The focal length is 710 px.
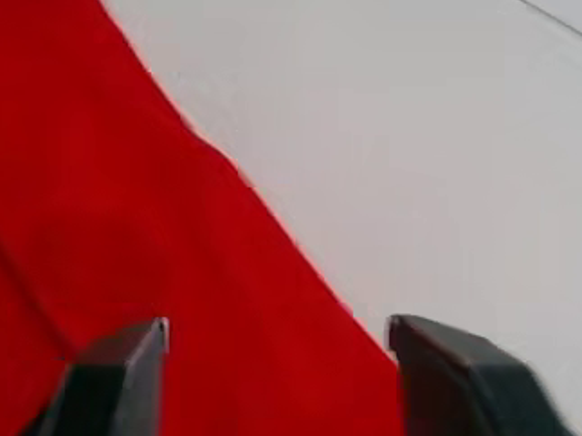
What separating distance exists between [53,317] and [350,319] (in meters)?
0.083

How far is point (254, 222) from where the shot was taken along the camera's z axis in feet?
0.734

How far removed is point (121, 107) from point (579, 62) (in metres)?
0.202

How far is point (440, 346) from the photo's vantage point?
82 mm

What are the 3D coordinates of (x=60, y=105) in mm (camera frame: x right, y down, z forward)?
(-84, -41, 254)

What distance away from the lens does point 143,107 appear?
0.260 metres

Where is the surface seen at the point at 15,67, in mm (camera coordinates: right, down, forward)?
(-105, -57, 265)

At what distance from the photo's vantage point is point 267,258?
0.700 feet

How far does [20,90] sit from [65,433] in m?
0.217

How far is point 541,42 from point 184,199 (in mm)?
197

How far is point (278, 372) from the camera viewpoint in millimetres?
183

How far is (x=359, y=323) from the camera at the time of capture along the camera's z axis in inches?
7.85

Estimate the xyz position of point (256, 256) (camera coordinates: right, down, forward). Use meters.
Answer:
(-0.011, 0.012, 0.213)

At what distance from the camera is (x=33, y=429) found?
6.6cm

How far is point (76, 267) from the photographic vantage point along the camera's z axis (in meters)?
0.203

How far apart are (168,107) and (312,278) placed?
9.6 centimetres

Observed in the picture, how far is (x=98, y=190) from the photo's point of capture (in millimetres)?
225
